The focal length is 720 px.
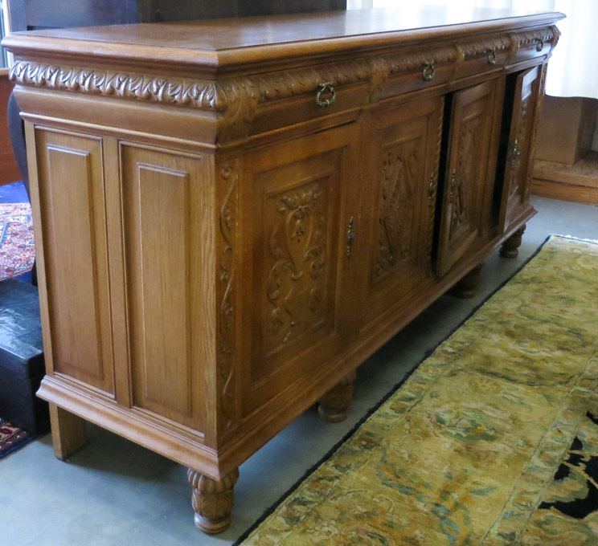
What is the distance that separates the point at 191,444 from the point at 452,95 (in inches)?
49.5

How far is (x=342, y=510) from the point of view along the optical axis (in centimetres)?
148

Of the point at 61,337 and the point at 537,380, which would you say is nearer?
the point at 61,337

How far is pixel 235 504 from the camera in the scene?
59.7 inches

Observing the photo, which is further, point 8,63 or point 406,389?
point 8,63

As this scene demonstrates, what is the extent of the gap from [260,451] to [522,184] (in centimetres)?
175

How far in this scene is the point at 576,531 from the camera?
1.45 metres

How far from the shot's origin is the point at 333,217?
1585 millimetres

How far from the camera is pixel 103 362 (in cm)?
149

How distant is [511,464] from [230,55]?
1.12 m

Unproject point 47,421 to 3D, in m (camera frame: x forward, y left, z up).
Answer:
(1.74, 0.61, -0.36)

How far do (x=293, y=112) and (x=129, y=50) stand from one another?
1.03ft

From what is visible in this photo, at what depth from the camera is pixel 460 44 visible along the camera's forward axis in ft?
6.37

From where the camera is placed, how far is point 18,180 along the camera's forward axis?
3658mm

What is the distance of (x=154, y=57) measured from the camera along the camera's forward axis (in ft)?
3.75

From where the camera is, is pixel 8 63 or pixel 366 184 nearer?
pixel 366 184

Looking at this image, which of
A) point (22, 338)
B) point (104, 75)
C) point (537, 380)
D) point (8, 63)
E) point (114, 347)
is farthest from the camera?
point (8, 63)

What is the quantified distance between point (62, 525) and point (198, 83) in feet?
3.02

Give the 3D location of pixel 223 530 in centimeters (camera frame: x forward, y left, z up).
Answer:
(143, 15, -51)

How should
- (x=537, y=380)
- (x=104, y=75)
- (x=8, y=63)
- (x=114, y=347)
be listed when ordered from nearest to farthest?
(x=104, y=75) → (x=114, y=347) → (x=537, y=380) → (x=8, y=63)

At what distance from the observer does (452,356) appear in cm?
216

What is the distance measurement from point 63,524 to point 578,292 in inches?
77.7

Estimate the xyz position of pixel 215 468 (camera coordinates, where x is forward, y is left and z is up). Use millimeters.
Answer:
(1337, 156, -365)
